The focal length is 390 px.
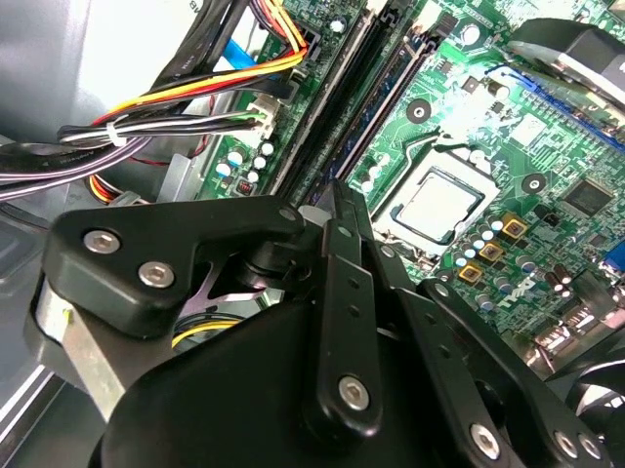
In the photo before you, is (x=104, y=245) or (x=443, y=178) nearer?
(x=104, y=245)

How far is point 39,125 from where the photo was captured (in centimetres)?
22.8

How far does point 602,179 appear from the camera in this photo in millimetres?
200

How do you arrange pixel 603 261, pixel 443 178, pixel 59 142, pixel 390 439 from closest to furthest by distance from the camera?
pixel 390 439 → pixel 59 142 → pixel 443 178 → pixel 603 261

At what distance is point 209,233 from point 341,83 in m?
0.12

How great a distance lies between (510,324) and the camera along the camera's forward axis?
0.26 meters

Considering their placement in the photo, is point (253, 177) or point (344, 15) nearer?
point (344, 15)

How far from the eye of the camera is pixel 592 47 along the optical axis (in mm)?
111

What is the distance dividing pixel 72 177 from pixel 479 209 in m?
0.20

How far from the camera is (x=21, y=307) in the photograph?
14.9 cm

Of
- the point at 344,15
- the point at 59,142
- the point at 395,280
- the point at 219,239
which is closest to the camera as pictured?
the point at 219,239

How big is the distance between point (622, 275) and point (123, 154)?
27.5 centimetres

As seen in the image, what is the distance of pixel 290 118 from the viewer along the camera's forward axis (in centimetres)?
19.7

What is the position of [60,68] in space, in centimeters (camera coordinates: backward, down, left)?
(-21.1, -8.9, 13.8)

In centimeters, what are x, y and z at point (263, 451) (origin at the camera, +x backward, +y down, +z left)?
(-5.6, 3.2, 0.7)

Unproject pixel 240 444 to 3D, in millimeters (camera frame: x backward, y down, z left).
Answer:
(-56, 31, 10)

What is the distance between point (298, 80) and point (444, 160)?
0.08 m

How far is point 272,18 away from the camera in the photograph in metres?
0.14

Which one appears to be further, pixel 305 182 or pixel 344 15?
pixel 305 182

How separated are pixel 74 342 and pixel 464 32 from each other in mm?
185

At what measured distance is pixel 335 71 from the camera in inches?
6.87

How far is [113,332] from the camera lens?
7.2 cm

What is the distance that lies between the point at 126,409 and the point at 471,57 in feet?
0.62
